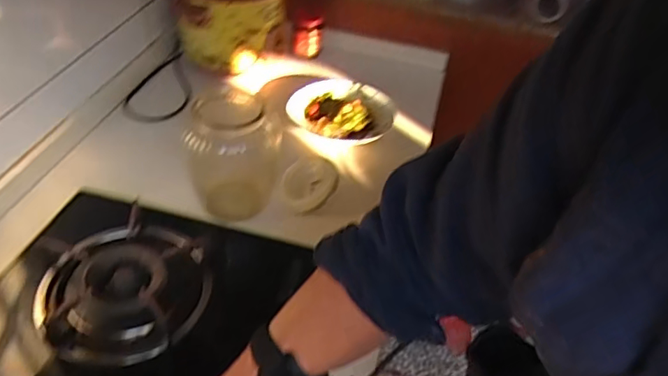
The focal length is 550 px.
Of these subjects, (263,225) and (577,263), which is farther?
(263,225)

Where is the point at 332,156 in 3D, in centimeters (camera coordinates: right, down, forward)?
(-0.3, -5.3, 93.9)

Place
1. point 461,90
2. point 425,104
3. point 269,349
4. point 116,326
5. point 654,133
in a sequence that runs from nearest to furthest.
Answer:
point 654,133
point 269,349
point 116,326
point 461,90
point 425,104

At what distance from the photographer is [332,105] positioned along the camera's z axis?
107.9cm

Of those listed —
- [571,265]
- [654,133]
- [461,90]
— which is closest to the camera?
[654,133]

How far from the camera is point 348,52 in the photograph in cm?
124.1

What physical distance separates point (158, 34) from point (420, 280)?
0.946m

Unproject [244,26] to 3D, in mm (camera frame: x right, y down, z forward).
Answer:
(-177, -318, 1080)

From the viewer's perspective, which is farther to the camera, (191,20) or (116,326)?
(191,20)

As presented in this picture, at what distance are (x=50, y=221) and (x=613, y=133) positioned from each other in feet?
2.713

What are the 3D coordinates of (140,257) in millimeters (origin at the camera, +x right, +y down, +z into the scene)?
(-265, 95, 754)

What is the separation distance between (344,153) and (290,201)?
0.495 feet

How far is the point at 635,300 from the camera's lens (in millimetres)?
217

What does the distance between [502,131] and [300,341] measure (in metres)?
0.237

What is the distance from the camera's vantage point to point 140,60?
3.757 feet

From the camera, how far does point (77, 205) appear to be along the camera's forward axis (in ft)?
2.792

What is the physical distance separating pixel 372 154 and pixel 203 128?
36.1cm

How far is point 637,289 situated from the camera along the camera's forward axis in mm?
216

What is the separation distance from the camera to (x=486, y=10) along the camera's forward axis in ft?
3.612

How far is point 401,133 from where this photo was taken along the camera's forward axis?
1.046 m

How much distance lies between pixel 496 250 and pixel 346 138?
69.5cm

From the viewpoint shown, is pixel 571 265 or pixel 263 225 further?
pixel 263 225

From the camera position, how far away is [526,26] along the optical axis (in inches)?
44.78
